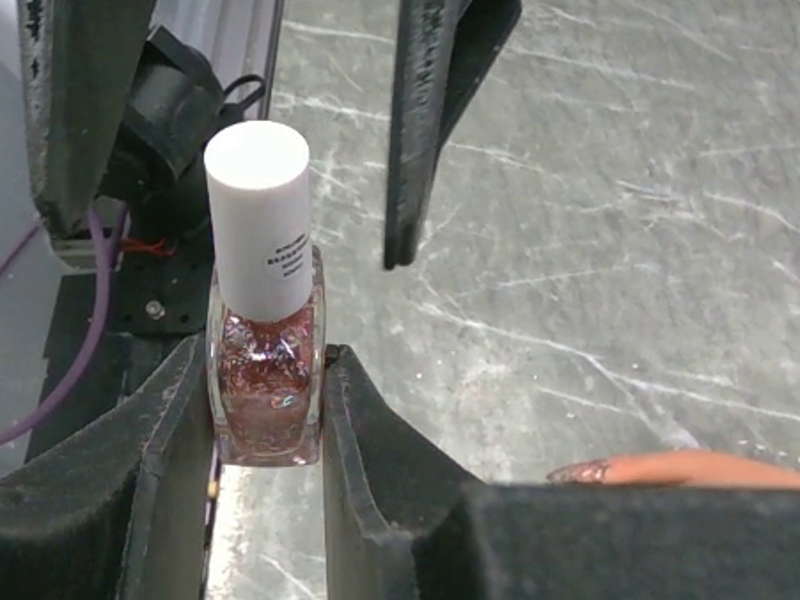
In a horizontally flipped, selfie-style version of this photo, is the polish bottle near <266, 345> on the left or right?

Right

Would someone who claims the polish bottle near <266, 345> lies right of the image centre be mistaken?

Yes

